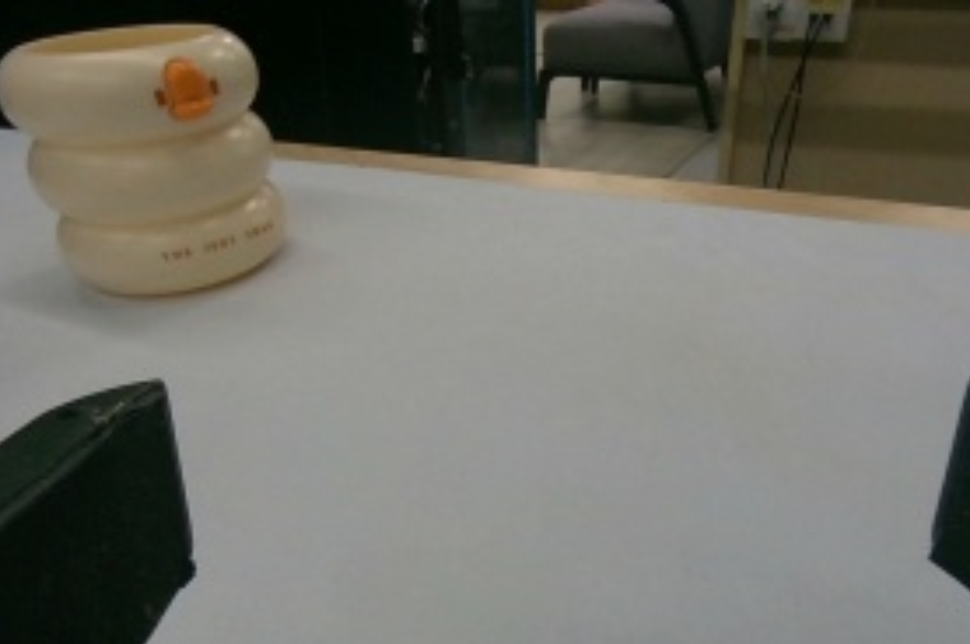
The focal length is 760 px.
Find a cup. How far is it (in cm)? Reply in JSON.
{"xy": [145, 159], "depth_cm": 30.5}
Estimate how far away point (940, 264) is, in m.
0.324
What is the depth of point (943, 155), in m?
1.298
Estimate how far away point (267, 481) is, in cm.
22.6
